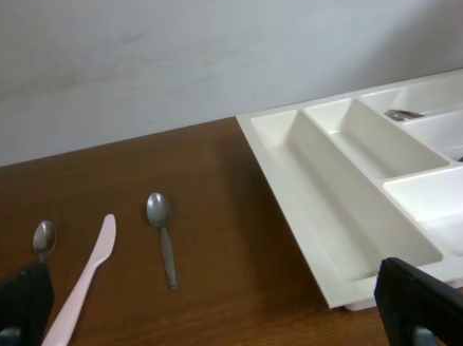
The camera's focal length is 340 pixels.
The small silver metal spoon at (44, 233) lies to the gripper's left.
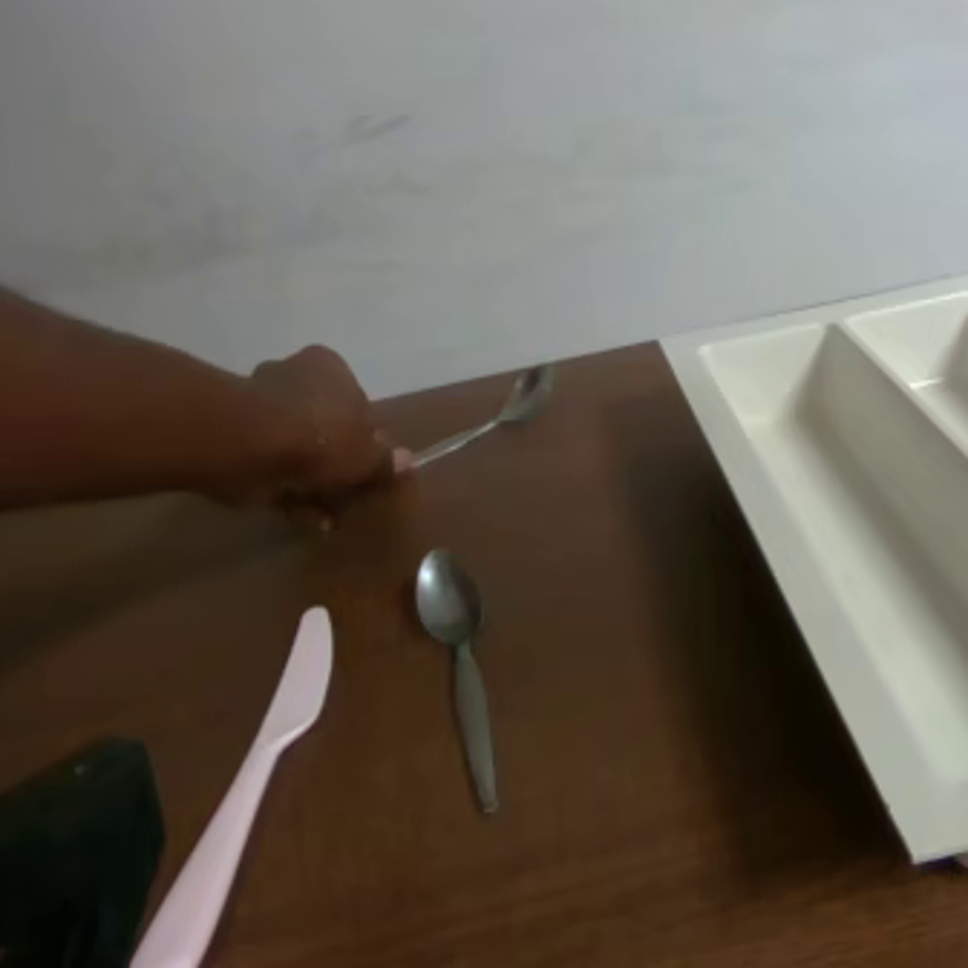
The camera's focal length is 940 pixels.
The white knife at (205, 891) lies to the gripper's left.
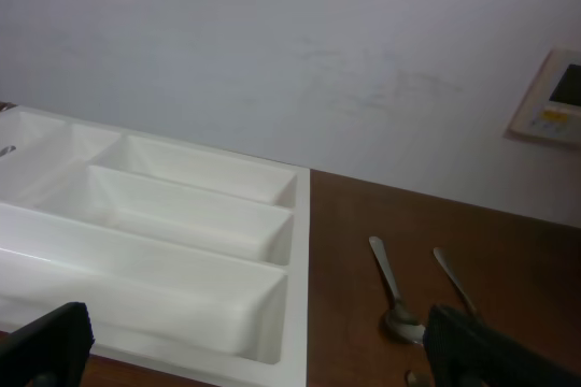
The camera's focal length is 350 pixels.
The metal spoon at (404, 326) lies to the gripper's right.
